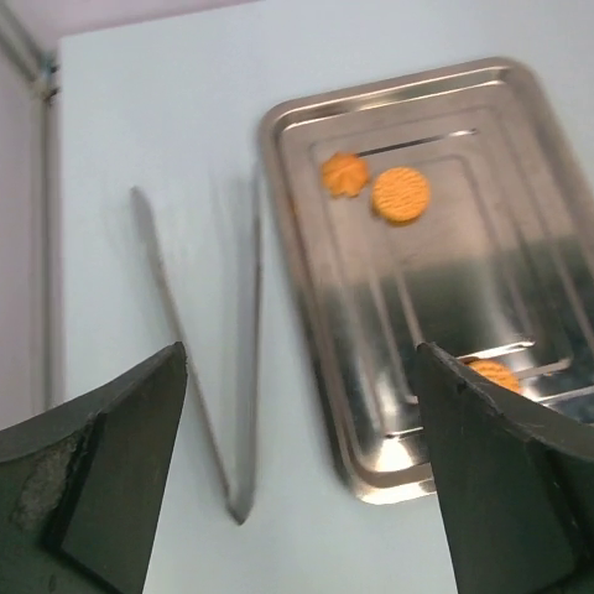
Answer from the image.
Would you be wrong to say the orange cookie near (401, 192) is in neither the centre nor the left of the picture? no
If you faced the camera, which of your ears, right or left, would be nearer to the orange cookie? left
